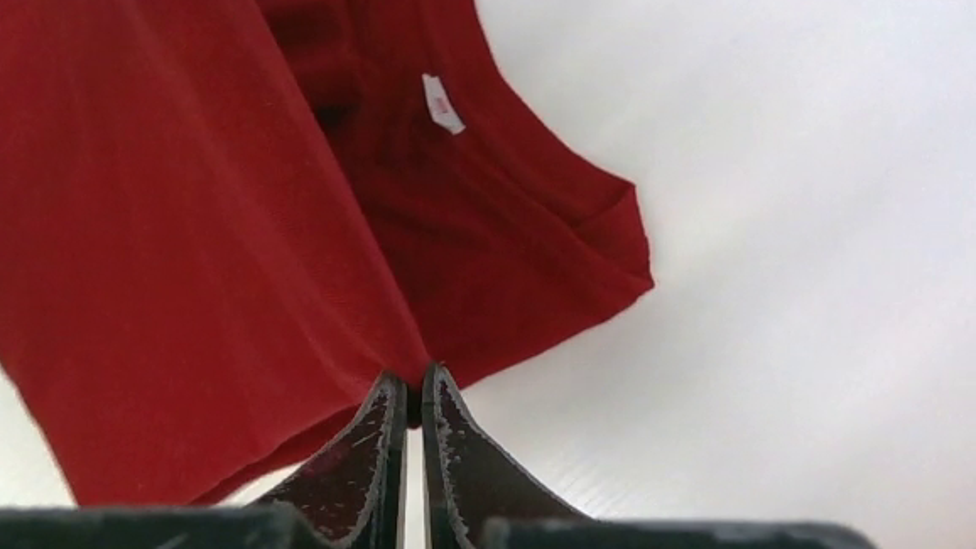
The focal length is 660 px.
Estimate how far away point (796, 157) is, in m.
0.267
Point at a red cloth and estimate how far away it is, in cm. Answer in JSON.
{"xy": [208, 217], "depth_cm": 25.4}
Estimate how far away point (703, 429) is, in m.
0.258
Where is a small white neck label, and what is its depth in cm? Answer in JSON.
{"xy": [441, 110], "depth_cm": 27.8}
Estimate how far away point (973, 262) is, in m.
0.257
